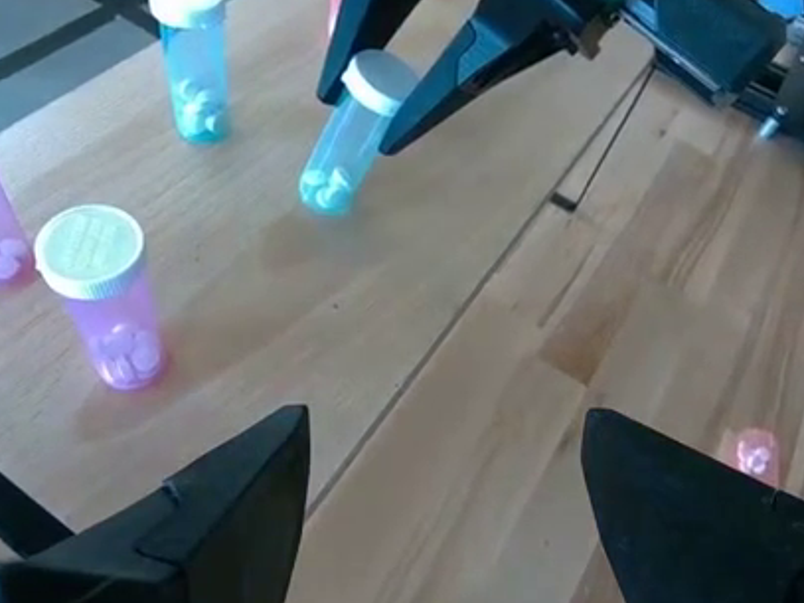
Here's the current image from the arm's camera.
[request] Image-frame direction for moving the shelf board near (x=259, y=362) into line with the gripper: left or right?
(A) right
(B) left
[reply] (A)
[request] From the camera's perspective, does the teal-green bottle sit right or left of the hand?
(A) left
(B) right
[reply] (A)
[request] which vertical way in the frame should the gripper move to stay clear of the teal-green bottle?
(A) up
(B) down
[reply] (B)
